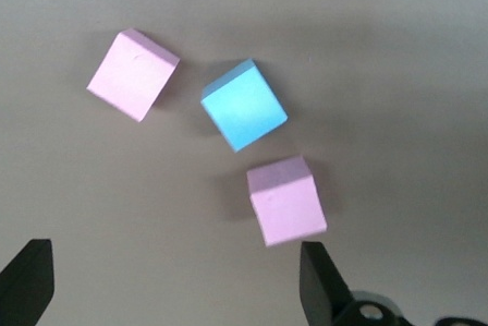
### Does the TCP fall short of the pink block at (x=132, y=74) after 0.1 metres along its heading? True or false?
True

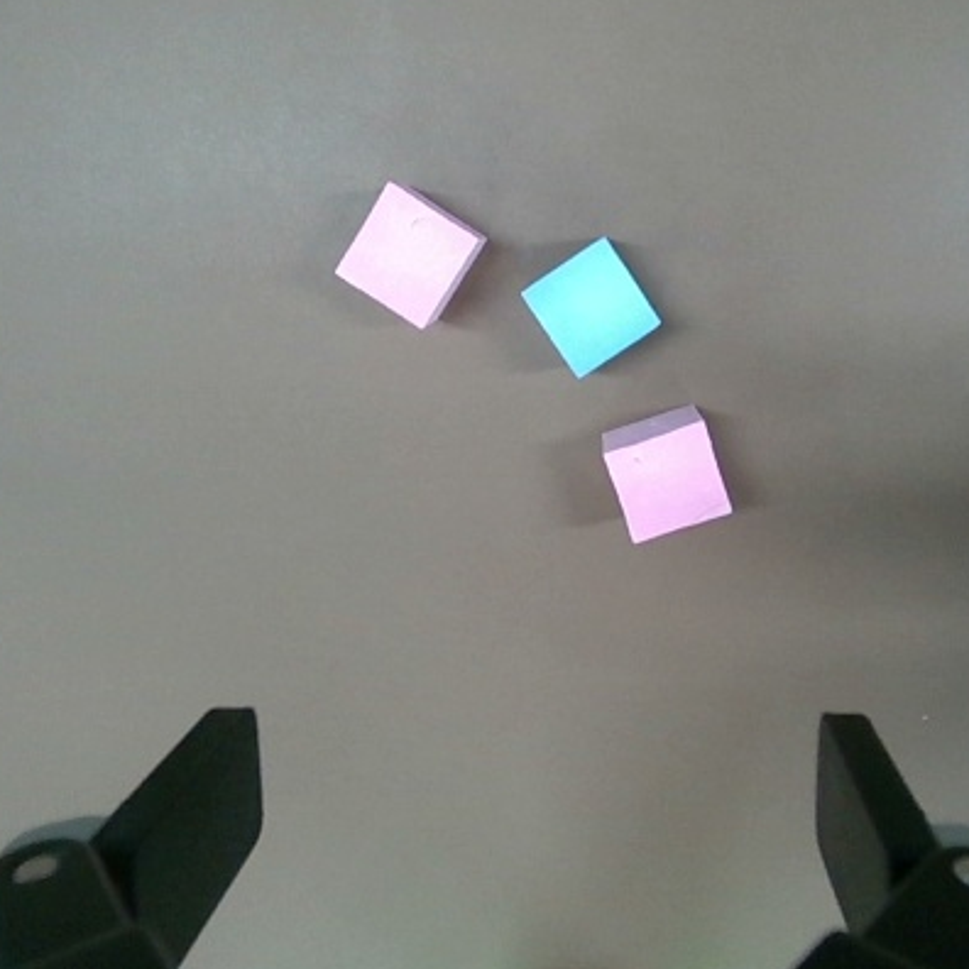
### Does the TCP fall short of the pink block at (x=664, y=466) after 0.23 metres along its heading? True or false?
True

